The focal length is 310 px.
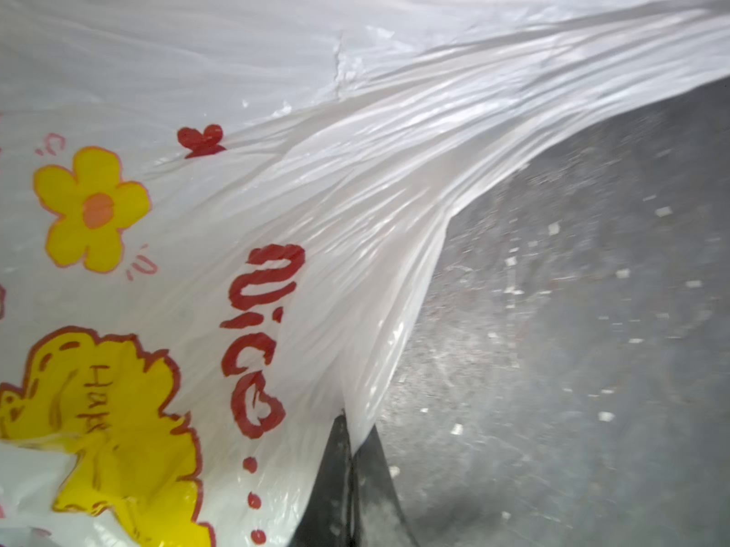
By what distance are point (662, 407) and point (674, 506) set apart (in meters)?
0.08

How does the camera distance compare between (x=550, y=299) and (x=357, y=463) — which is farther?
(x=550, y=299)

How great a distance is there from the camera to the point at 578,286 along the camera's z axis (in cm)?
21.7

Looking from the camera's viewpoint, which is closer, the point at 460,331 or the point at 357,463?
the point at 357,463

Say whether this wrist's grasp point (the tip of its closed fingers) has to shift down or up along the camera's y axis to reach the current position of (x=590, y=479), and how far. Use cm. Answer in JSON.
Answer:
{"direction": "down", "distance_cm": 9.4}

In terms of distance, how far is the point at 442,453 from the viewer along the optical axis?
0.704 ft

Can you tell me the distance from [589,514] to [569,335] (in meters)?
0.13

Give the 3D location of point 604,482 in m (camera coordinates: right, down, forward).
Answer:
(0.176, 0.144, 0.239)

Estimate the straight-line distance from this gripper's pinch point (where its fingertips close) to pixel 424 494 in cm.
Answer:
15.7

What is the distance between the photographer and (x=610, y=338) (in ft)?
0.74

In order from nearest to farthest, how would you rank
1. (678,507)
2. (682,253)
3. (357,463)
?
(357,463) → (682,253) → (678,507)

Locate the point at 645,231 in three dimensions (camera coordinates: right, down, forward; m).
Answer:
(0.197, -0.028, 0.223)

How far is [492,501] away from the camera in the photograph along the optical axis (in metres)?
0.22

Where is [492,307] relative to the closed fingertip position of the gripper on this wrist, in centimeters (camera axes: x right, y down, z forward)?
(9.0, -2.6, 11.4)

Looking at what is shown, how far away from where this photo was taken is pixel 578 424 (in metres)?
0.23

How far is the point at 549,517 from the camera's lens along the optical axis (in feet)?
0.76

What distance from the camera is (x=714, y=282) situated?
0.24 m

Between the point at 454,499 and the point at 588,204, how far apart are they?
210 millimetres

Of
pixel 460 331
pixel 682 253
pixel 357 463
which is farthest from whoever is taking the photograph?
pixel 682 253

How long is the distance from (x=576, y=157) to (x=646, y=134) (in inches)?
2.02

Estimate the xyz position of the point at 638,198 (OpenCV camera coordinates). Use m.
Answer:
(0.189, -0.049, 0.218)

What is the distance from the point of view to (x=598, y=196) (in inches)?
8.38

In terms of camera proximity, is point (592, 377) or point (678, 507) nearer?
point (592, 377)

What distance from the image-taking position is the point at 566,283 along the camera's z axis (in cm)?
21.6

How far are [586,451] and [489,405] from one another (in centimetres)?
8.5

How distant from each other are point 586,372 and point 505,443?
7.4cm
